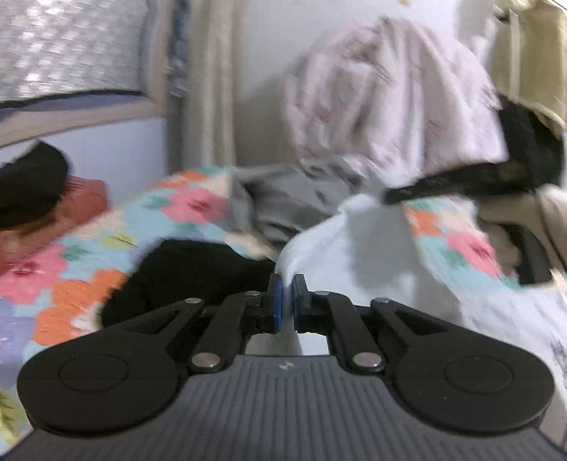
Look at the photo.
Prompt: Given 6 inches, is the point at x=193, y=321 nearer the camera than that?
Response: Yes.

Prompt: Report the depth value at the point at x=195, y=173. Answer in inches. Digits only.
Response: 29.0

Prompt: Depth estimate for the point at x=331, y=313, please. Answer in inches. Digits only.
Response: 3.5

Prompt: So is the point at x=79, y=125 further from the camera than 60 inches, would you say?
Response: No.

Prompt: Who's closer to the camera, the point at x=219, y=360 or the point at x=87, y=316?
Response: point at x=219, y=360

